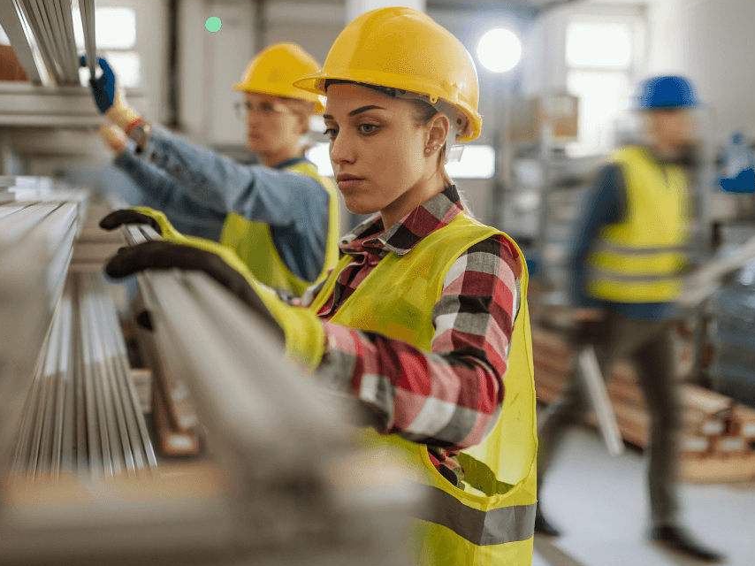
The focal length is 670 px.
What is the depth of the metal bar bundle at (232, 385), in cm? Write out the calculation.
Edge pixels: (196, 271), (320, 529)
Physical size ≈ 18.1 cm
Apparent size = √((320 − 196)² + (529 − 271)²) = 286 px
Depth = focal length × physical size ÷ apparent size = 670 × 18.1 ÷ 286 = 42.4 cm
